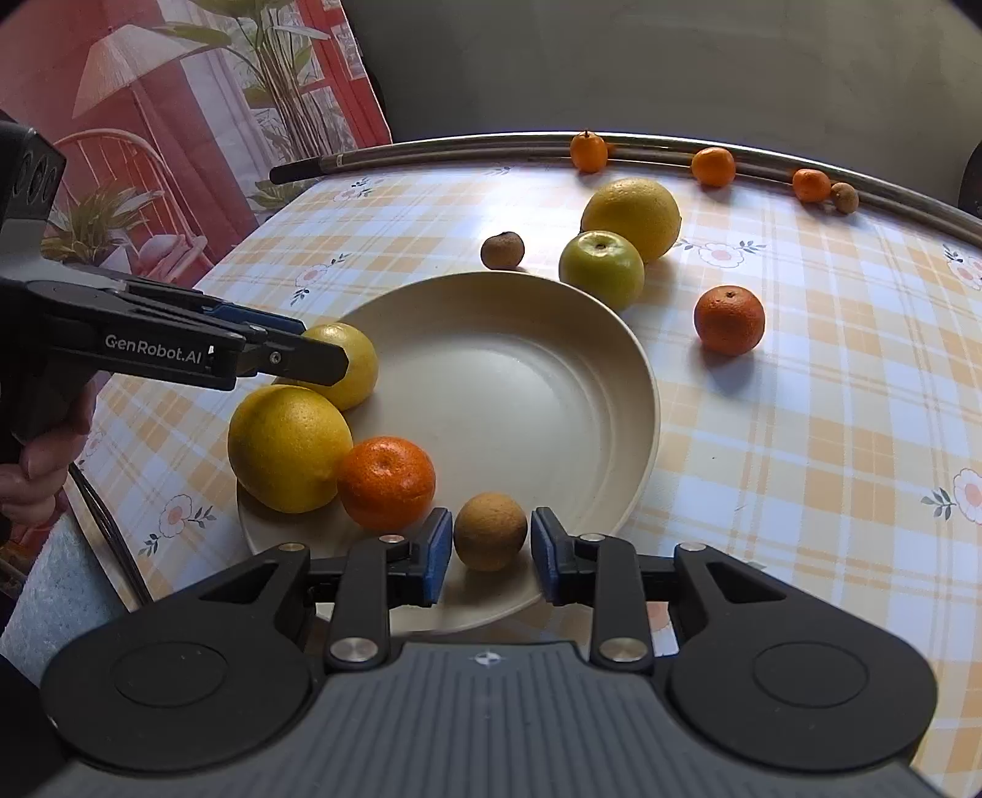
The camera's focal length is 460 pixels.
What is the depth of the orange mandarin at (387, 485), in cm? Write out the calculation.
True size ≈ 3.6 cm
Edge pixels: (337, 485), (436, 485)
Size in the image = 436 − 337 = 99 px
Distance from the camera = focal length × true size / size in the image = 460 × 3.6 / 99 = 16.7 cm
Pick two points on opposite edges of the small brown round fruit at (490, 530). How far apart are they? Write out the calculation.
True size ≈ 2.4 cm
Edge pixels: (490, 492), (490, 572)
Size in the image = 572 − 492 = 80 px
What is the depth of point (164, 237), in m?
0.626
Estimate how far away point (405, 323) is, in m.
0.249
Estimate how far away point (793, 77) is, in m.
0.757
